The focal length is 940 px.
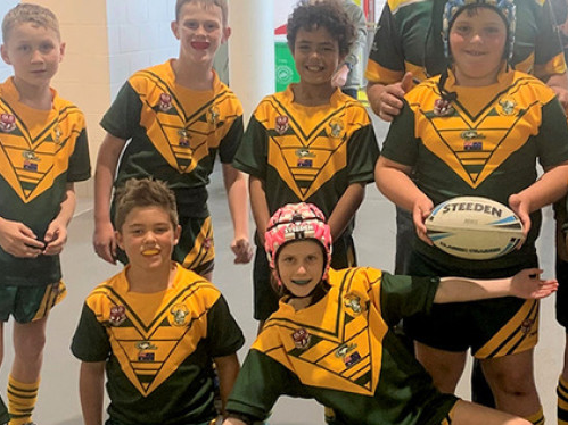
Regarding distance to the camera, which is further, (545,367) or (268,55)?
(268,55)

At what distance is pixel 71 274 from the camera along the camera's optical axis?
18.2 feet

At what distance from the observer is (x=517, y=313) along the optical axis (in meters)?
2.63

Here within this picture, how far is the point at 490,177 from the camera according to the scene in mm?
2593

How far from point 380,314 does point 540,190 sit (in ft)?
1.83

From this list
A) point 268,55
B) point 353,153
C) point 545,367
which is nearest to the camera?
point 353,153

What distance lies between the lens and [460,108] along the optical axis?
2.63m

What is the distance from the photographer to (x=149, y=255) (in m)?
2.87

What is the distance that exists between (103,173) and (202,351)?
783mm

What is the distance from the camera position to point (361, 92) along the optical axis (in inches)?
558

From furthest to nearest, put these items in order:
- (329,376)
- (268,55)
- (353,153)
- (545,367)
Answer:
(268,55) → (545,367) → (353,153) → (329,376)

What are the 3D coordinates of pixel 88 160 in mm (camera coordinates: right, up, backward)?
(-707, 186, -3452)

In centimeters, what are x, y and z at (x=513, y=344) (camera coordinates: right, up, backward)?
(66, -38, -264)

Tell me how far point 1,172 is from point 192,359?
908 millimetres

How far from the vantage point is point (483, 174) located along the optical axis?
260cm

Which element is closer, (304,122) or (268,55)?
(304,122)

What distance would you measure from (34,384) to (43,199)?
2.18 feet

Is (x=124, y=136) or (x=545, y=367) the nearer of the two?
(x=124, y=136)

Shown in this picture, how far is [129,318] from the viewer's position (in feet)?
9.59

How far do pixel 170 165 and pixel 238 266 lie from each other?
2.56 metres

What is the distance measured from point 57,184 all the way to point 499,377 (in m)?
1.61

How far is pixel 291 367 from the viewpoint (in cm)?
259

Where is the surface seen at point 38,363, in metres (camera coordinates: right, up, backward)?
(-0.86, -0.53, -3.32)
